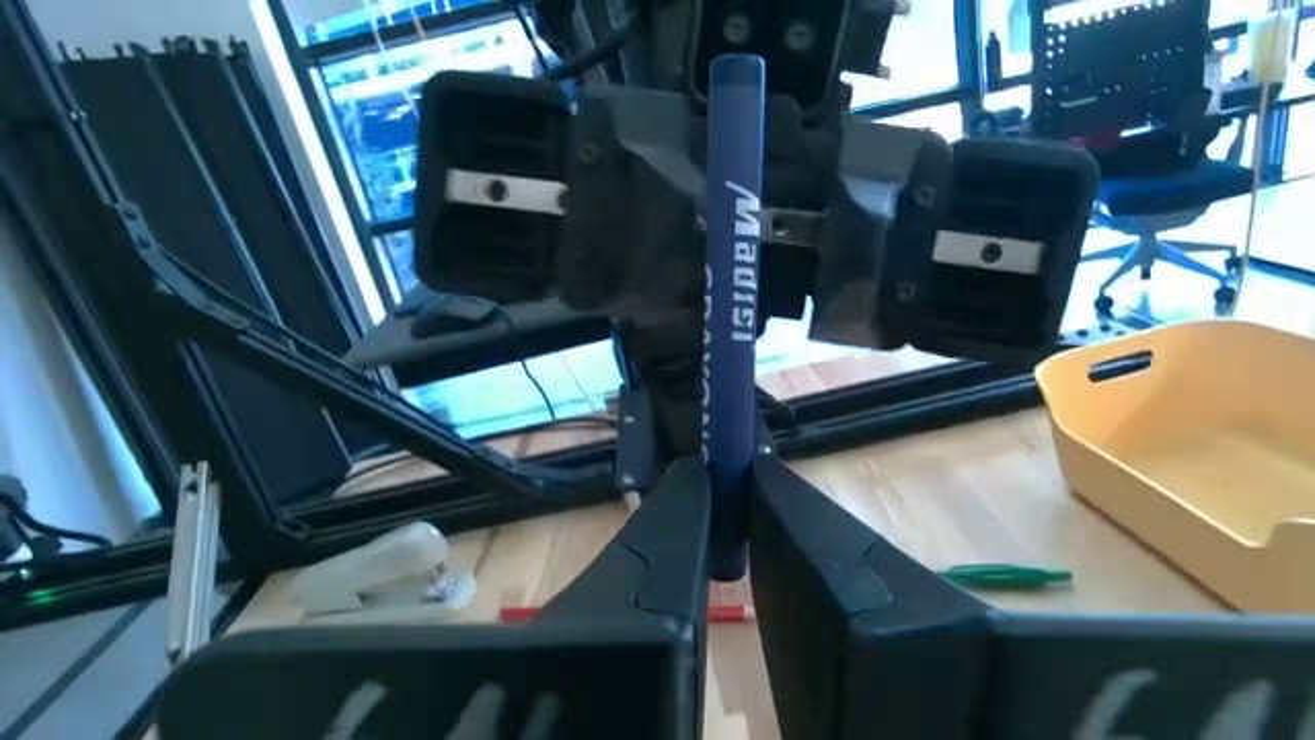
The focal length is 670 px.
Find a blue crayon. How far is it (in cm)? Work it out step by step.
Position in the image: (736, 85)
Edges: (723, 580), (737, 56)
Apparent size = sqrt((737 - 723)^2 + (580 - 56)^2) = 524 px
Physical size: about 7.9 cm
Depth = focal length * physical size / apparent size = 670 * 7.9 / 524 = 10.1 cm
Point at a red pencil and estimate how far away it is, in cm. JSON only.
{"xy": [724, 615], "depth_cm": 38.2}
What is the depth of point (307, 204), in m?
3.024
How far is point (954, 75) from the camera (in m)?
3.161
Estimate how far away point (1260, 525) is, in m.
0.357
